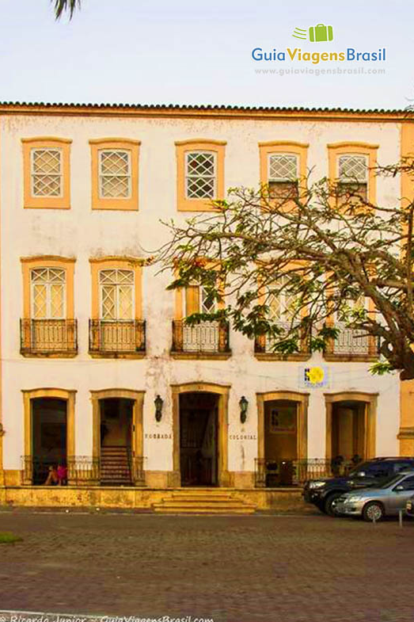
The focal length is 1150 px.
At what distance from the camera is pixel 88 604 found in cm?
1263

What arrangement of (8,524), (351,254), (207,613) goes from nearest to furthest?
(207,613) < (351,254) < (8,524)

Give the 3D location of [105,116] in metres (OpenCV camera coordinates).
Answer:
(-2.95, -5.64, 33.41)

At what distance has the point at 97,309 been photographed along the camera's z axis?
33.1 m

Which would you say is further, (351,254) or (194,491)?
(194,491)

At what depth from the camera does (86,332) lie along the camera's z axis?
33.2 metres

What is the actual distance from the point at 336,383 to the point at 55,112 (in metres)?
11.3

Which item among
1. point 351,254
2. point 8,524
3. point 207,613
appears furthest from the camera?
point 8,524

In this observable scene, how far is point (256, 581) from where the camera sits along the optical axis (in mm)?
15063

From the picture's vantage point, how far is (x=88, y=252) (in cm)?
3325

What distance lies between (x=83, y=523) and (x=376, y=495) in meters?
7.15

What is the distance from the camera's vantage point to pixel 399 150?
33932mm

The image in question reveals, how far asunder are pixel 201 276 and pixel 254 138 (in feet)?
47.6

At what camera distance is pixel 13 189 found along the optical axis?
3313 centimetres

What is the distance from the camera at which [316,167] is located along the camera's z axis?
33.7 m

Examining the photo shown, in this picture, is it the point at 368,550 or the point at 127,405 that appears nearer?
the point at 368,550

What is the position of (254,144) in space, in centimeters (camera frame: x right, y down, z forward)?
(139, -487, 3365)

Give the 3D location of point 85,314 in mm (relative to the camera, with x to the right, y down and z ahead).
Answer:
(-3488, 114, 33096)

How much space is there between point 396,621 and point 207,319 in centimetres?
974

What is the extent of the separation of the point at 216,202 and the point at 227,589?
25.2 feet

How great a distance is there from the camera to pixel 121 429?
3466cm

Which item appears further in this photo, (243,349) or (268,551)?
(243,349)

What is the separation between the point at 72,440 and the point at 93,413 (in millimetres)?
992
